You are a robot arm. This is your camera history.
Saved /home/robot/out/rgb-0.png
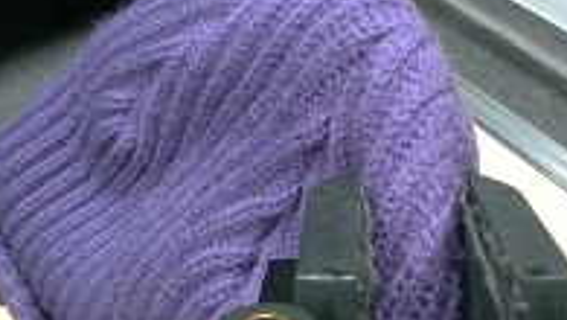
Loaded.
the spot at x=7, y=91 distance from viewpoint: 152.5 cm
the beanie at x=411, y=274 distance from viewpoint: 9.2 cm
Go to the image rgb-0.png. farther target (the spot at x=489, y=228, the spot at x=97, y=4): The spot at x=97, y=4
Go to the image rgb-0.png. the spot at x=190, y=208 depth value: 14.1 cm
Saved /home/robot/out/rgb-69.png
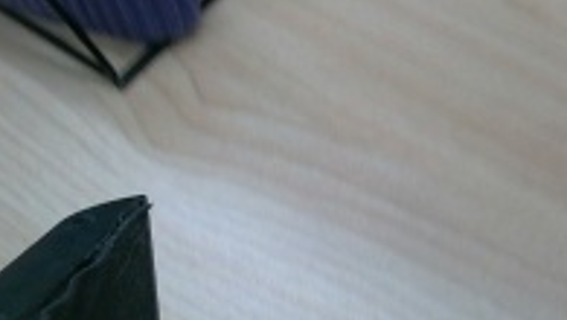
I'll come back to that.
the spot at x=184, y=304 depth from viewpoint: 20.6 cm
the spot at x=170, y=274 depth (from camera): 21.2 cm
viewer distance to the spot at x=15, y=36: 28.1 cm
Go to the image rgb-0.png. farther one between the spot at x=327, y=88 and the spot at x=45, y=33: The spot at x=45, y=33
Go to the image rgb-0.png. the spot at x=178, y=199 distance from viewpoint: 14.6 cm
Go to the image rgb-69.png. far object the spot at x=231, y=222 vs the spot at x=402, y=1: The spot at x=402, y=1
